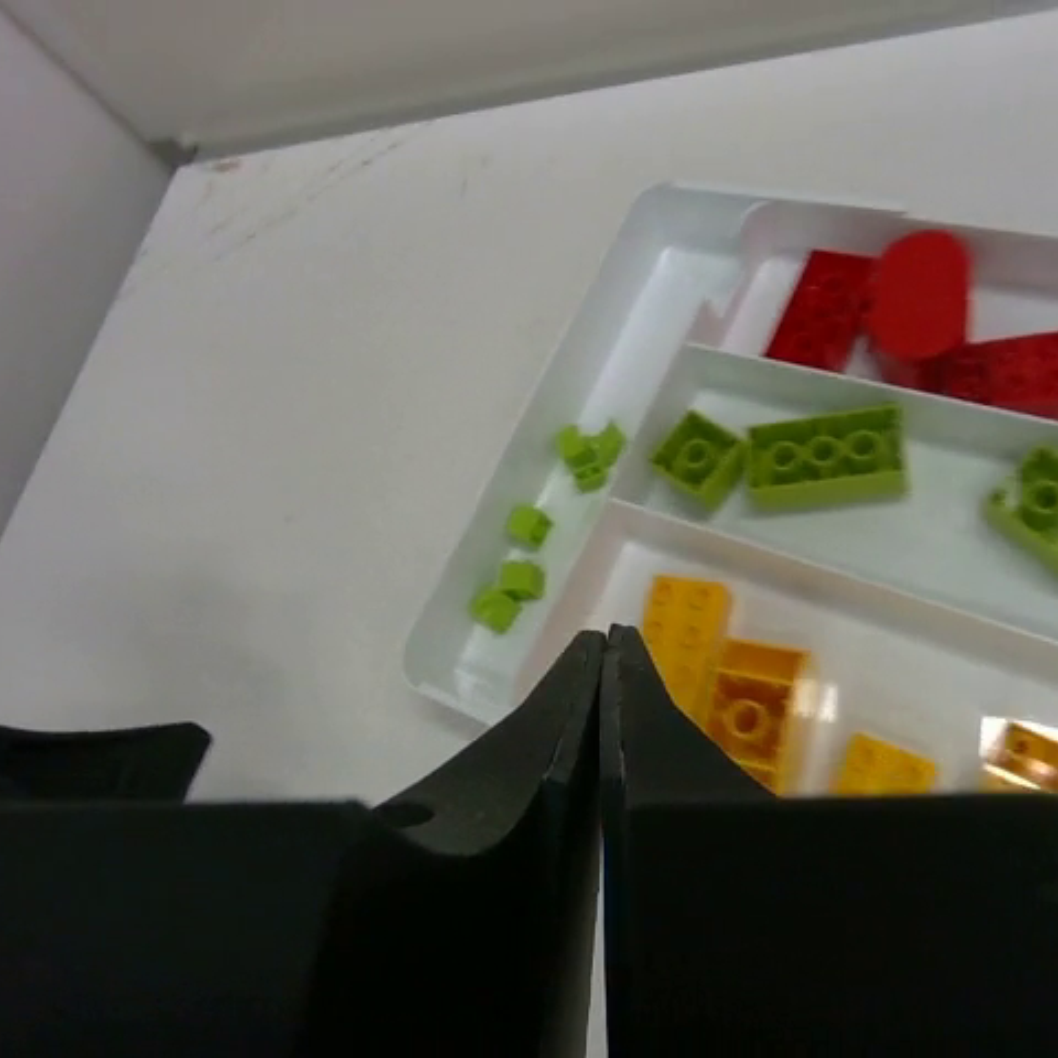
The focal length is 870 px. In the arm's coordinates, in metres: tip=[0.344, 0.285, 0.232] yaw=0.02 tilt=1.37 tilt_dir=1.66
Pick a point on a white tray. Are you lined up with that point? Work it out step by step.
White tray: at (946, 638)
Going straight down, the gripper lands at: (825, 829)
Gap right in the picture ≈ 0.053 m
Gap up in the picture ≈ 0.064 m
Picture right, in the arm's axes = (cos(yaw), sin(yaw)) = (cos(0.02), sin(0.02)) = (1.000, 0.020)
Picture up, in the arm's axes = (-sin(yaw), cos(yaw)) = (-0.020, 1.000)
Move = gap right × picture right + gap up × picture up = 0.053 × (1.000, 0.020) + 0.064 × (-0.020, 1.000) = (0.052, 0.065) m
Target = tip + move = (0.344, 0.285) + (0.052, 0.065) = (0.396, 0.350) m
Length of the move = √(0.052² + 0.065²) = 0.083 m
Lined up (within 0.02 m)? 0.083 ≥ 0.02, so no
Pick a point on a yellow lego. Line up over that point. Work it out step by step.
Yellow lego: at (878, 770)
Going straight down, the gripper lands at: (825, 829)
Gap right in the picture ≈ 0.023 m
Gap up in the picture ≈ 0.016 m
Picture right, in the arm's axes = (cos(yaw), sin(yaw)) = (cos(0.02), sin(0.02)) = (1.000, 0.020)
Picture up, in the arm's axes = (-sin(yaw), cos(yaw)) = (-0.020, 1.000)
Move = gap right × picture right + gap up × picture up = 0.023 × (1.000, 0.020) + 0.016 × (-0.020, 1.000) = (0.023, 0.016) m
Target = tip + move = (0.344, 0.285) + (0.023, 0.016) = (0.367, 0.301) m
Length of the move = √(0.023² + 0.016²) = 0.028 m
Already lined up (within 0.02 m)? 0.028 ≥ 0.02, so no
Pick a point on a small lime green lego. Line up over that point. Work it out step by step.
Small lime green lego: at (1048, 508)
Going straight down, the gripper lands at: (825, 829)
Gap right in the picture ≈ 0.097 m
Gap up in the picture ≈ 0.104 m
Picture right, in the arm's axes = (cos(yaw), sin(yaw)) = (cos(0.02), sin(0.02)) = (1.000, 0.020)
Picture up, in the arm's axes = (-sin(yaw), cos(yaw)) = (-0.020, 1.000)
Move = gap right × picture right + gap up × picture up = 0.097 × (1.000, 0.020) + 0.104 × (-0.020, 1.000) = (0.095, 0.106) m
Target = tip + move = (0.344, 0.285) + (0.095, 0.106) = (0.439, 0.391) m
Length of the move = √(0.095² + 0.106²) = 0.142 m
Already lined up (within 0.02 m)? 0.142 ≥ 0.02, so no
